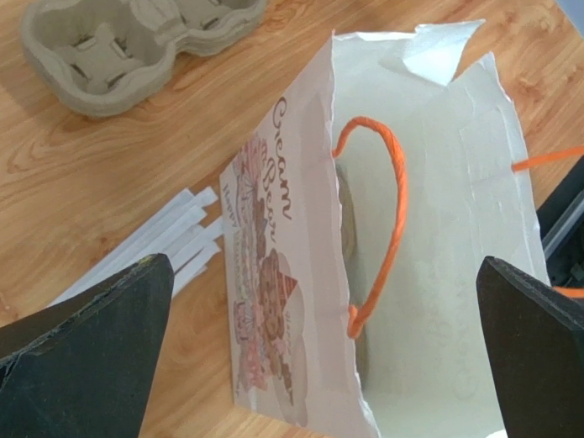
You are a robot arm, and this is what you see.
How far is the paper bag at x=422, y=398 from me, looking through this camera? Measure in cm.
Close to 40.2 cm.
distance left right from fingers to the paper bag at x=422, y=398? Measure in cm.
It comes to 7.0 cm to the right.
